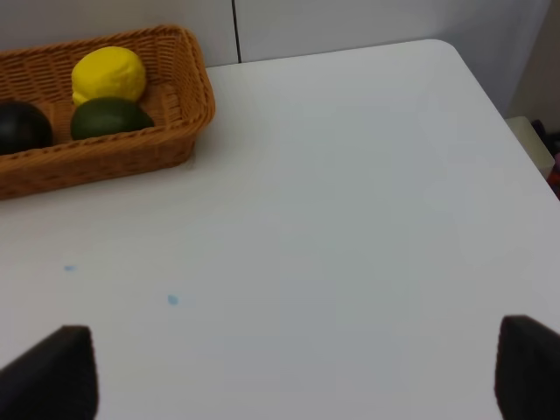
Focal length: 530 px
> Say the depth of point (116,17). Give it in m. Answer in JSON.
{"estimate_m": 0.581}
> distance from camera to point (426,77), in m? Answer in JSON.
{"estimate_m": 0.606}
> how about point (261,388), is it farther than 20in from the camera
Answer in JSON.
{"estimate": false}
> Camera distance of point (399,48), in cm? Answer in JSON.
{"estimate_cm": 64.8}
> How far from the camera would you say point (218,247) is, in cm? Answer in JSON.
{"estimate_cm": 46.4}
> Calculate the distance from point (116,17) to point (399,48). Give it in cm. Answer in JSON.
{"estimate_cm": 33.1}
